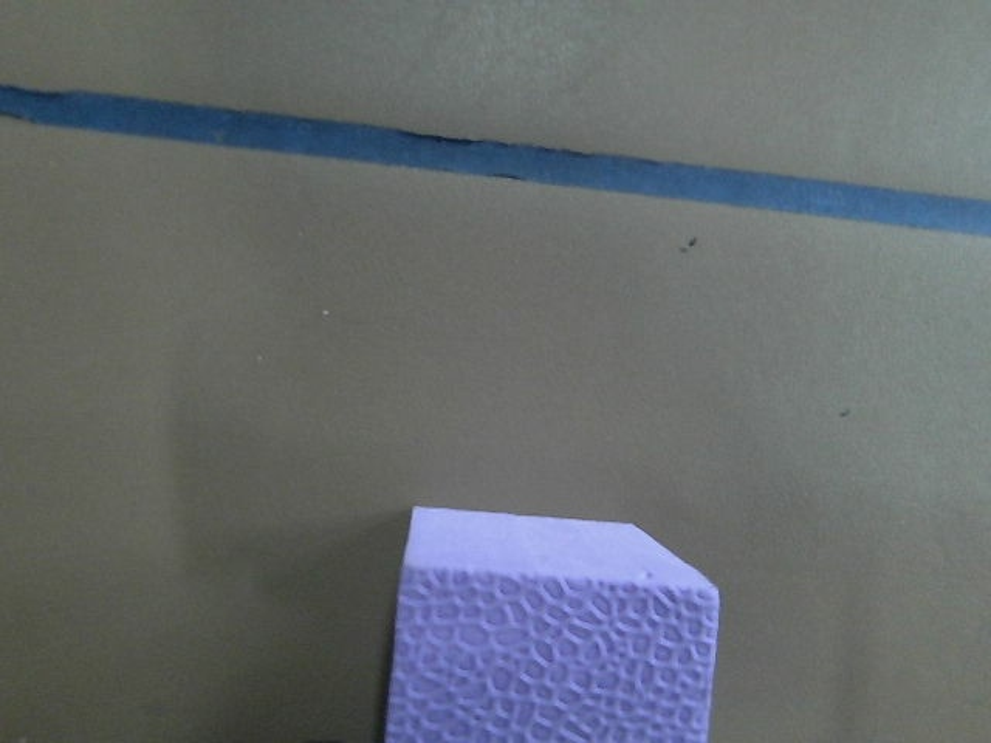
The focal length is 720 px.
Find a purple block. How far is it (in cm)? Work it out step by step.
Position in the image: (545, 627)
Endpoints: (397, 624), (714, 647)
Size in pixels = √((714 - 397)² + (647 - 624)²) = 318 px
Real size ≈ 6.0 cm
Depth = focal length · real size / size in pixels = 720 · 6.0 / 318 = 13.6 cm
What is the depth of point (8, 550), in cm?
18.3
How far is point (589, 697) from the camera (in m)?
0.135
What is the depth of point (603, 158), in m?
0.197
